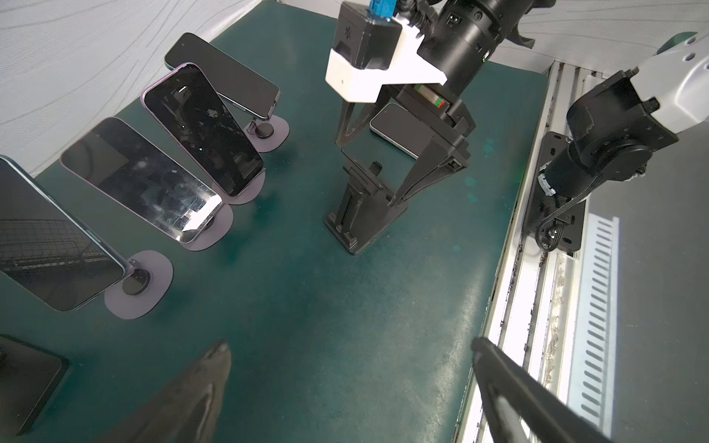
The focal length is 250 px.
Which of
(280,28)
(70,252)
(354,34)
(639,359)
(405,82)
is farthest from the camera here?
(280,28)

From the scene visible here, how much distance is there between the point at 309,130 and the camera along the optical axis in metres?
0.454

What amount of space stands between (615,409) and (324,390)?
309mm

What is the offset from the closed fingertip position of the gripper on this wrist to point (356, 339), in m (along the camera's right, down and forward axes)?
(0.009, 0.092, 0.207)

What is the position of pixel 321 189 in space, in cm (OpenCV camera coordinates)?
(-4.5, -3.6, 39.8)

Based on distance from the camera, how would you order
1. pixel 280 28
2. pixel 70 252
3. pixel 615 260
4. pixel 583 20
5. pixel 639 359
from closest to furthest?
1. pixel 70 252
2. pixel 639 359
3. pixel 615 260
4. pixel 583 20
5. pixel 280 28

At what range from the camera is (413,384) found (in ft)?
0.915

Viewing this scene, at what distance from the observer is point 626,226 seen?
351 mm

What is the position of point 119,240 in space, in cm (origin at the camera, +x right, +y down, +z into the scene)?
(-33.9, 3.8, 36.5)

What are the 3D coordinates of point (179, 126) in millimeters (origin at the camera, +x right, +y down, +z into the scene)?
(-189, -90, 277)

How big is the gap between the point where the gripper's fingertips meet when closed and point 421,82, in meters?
0.179

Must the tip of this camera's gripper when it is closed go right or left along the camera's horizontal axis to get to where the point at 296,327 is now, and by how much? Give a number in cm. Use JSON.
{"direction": "left", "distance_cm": 6.5}

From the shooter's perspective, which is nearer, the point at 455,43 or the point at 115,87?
the point at 455,43

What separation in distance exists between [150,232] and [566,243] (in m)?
0.592

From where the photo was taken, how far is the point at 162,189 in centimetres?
29.5

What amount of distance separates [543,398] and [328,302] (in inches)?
10.80

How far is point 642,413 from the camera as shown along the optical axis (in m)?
0.260

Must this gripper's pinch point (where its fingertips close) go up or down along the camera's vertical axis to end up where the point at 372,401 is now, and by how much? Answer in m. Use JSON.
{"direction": "down", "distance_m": 0.143}

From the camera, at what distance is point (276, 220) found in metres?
0.375

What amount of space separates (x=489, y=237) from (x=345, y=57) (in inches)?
12.14

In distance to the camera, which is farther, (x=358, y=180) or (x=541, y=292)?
(x=541, y=292)

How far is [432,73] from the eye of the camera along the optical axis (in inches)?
7.48

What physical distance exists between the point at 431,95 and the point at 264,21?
2.060 ft

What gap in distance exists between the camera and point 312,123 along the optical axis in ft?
1.515

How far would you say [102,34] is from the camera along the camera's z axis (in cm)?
43.9

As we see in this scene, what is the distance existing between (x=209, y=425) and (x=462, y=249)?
0.335 meters

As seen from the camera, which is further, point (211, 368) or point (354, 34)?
point (354, 34)
